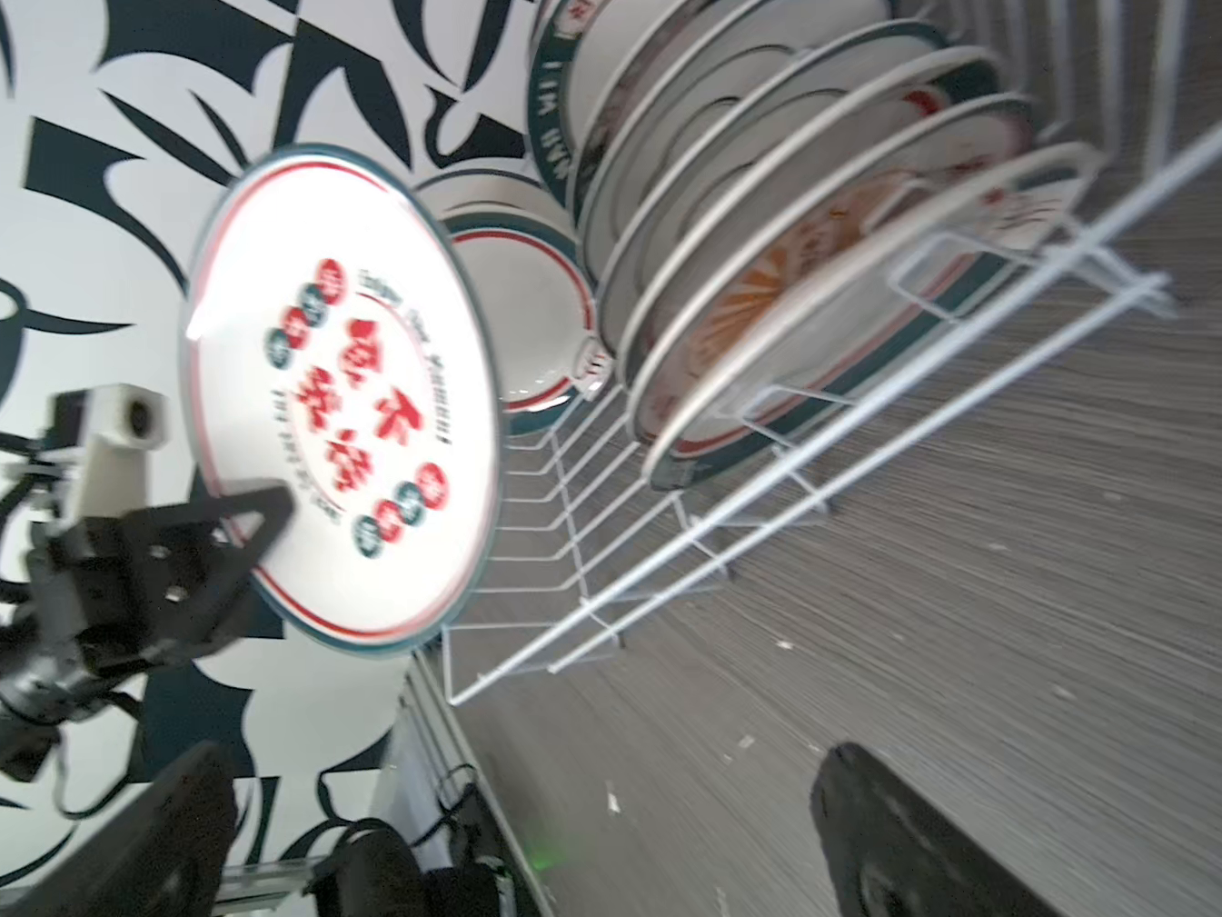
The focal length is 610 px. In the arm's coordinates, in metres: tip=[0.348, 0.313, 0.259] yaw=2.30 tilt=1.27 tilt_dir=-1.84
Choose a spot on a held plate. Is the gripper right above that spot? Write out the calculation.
Held plate: pixel (347, 402)
Where the gripper would land: (1165, 770)
Gap right in the image ≈ -0.152 m
Gap up in the image ≈ 0.129 m
Image right, in the arm's axes = (cos(yaw), sin(yaw)) = (cos(2.30), sin(2.30)) = (-0.666, 0.746)
Image up, in the arm's axes = (-sin(yaw), cos(yaw)) = (-0.746, -0.666)
Move = gap right * image right + gap up * image up = -0.152 * (-0.666, 0.746) + 0.129 * (-0.746, -0.666) = (0.005, -0.199) m
New position = tip + move = (0.348, 0.313) + (0.005, -0.199) = (0.353, 0.114) m
Distance to move = sqrt(0.005^2 + (-0.199)^2) = 0.199 m
Lined up (within 0.02 m)? 0.199 >= 0.02, so no
